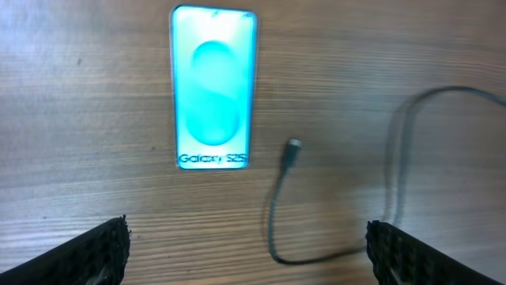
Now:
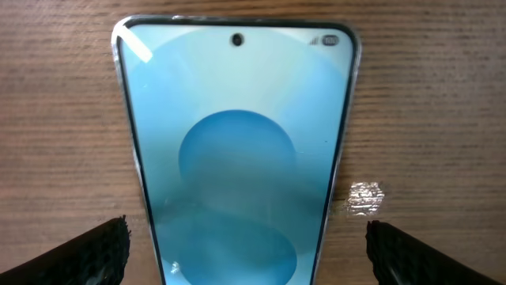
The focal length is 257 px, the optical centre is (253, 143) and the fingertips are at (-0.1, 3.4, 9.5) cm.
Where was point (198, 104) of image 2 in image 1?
[201, 38]
